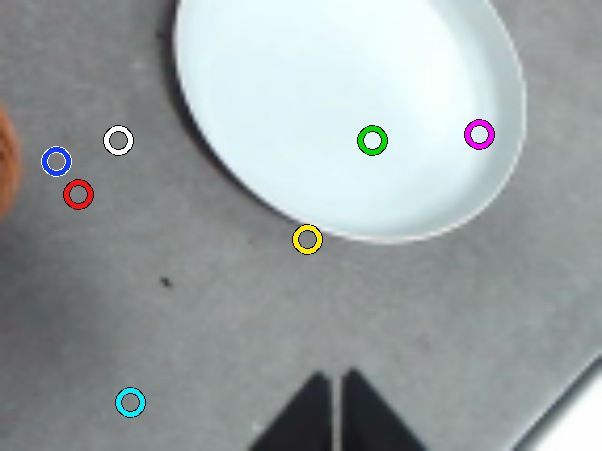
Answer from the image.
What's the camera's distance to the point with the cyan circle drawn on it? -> 32 centimeters.
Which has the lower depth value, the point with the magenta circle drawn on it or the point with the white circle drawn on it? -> The point with the white circle drawn on it.
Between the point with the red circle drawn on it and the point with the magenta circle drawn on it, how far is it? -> 21 centimeters.
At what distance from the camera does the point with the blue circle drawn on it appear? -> 34 centimeters.
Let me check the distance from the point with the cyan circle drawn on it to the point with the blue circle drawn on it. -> 11 centimeters.
